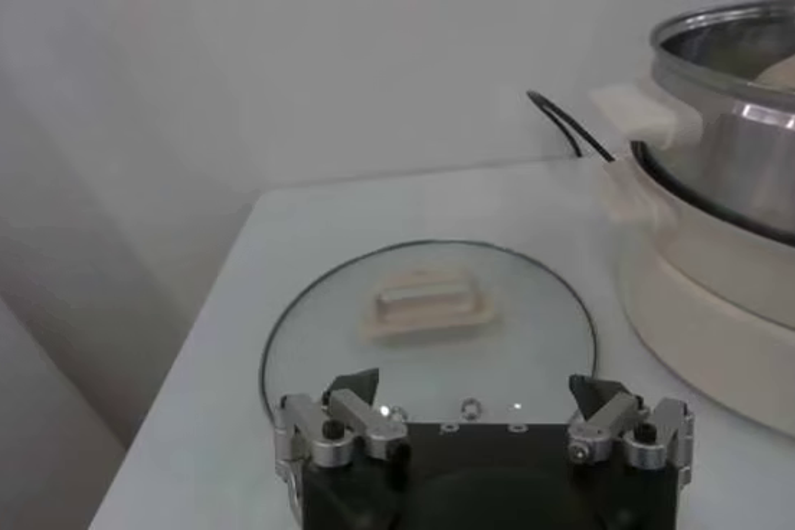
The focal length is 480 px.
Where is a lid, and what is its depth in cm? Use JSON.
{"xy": [452, 313], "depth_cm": 37.2}
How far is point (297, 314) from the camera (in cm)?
43.2
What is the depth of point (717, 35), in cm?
36.7
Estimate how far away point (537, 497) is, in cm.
12.5
